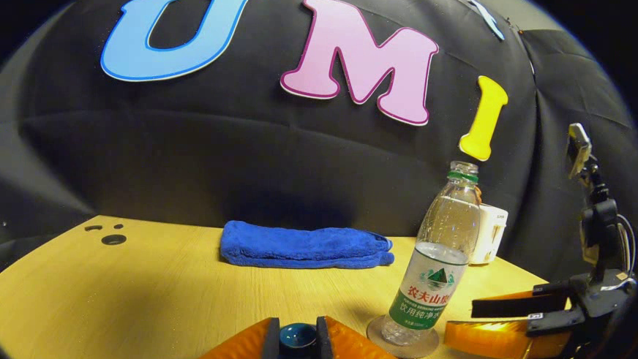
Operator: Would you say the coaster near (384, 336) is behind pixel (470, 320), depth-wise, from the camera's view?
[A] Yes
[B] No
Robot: [B]
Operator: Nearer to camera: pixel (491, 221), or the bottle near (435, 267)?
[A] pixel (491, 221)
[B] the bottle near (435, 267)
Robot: [B]
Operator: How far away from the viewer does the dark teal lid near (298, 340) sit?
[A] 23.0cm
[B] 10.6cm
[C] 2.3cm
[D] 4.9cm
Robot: [B]
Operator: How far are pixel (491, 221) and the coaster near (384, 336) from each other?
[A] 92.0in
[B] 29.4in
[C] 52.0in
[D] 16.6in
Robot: [D]
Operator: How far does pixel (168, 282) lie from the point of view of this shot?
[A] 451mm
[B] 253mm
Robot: [B]
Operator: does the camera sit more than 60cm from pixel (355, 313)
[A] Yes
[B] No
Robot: [B]
